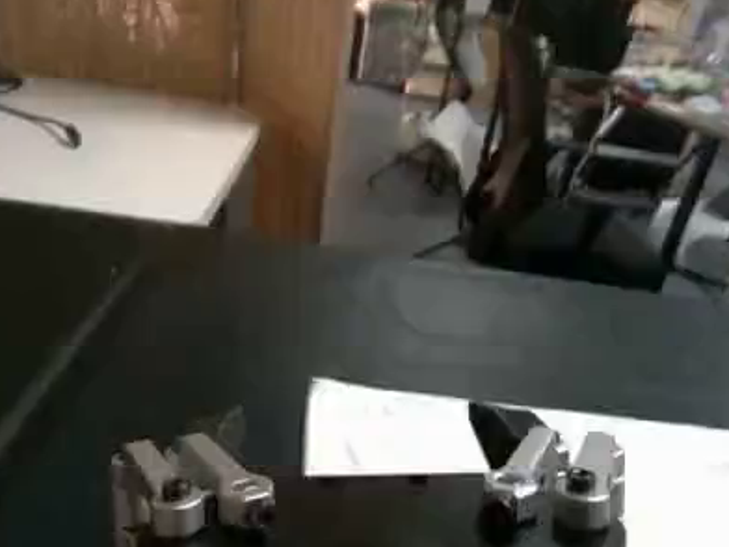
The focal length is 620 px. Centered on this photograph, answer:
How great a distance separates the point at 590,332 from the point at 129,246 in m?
0.41

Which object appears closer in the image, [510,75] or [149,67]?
[149,67]

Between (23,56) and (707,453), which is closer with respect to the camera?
(707,453)

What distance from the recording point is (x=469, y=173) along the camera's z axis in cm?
326.1

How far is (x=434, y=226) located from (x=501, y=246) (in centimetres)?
139.3

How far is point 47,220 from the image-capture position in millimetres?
576

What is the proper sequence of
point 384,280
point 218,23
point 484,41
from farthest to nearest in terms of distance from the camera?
point 484,41 → point 218,23 → point 384,280

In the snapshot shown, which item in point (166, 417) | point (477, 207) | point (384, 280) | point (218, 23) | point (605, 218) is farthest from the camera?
point (477, 207)

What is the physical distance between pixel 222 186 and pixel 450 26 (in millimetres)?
2942

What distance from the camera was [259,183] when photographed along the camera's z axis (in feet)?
3.88

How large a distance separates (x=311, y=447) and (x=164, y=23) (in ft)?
3.54

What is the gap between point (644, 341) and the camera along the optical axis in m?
0.53

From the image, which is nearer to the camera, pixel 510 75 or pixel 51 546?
pixel 51 546

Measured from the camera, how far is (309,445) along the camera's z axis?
0.36 m

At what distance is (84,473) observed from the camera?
0.32 meters

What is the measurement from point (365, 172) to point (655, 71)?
73.21 inches

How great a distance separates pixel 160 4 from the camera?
1.17m

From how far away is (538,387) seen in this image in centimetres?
45.2

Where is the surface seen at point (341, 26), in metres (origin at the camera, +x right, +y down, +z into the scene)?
(-0.037, -0.379, 0.942)

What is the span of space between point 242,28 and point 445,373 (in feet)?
3.16

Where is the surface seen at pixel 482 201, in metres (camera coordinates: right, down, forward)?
(0.351, -0.215, 1.864)

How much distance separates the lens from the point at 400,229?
299.5cm

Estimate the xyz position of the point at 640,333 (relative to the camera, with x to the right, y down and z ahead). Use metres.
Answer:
(0.239, 0.053, 0.547)
